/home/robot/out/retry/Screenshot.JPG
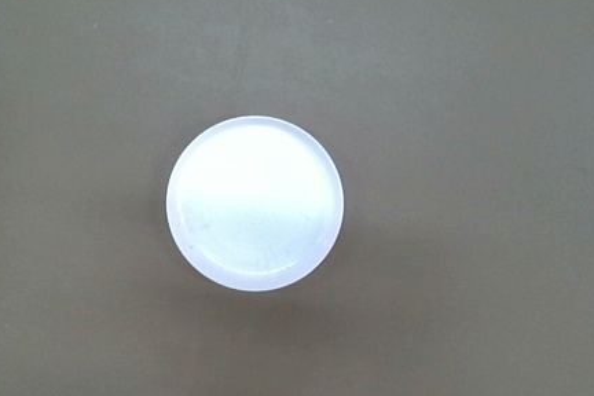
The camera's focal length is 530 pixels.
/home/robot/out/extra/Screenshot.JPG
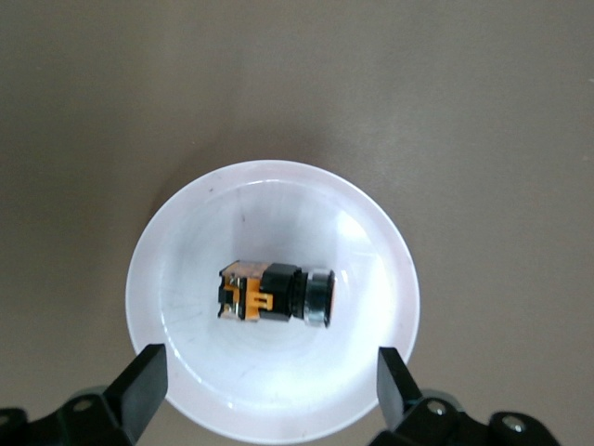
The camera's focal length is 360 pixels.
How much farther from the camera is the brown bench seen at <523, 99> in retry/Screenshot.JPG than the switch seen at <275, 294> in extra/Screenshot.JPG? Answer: 34.0 cm
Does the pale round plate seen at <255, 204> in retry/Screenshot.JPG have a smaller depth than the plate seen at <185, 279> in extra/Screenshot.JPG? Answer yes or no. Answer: no
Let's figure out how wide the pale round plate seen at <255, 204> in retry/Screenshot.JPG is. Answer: 18.7 cm
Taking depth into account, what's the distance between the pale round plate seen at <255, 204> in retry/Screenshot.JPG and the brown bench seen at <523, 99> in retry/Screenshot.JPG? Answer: 29.7 cm
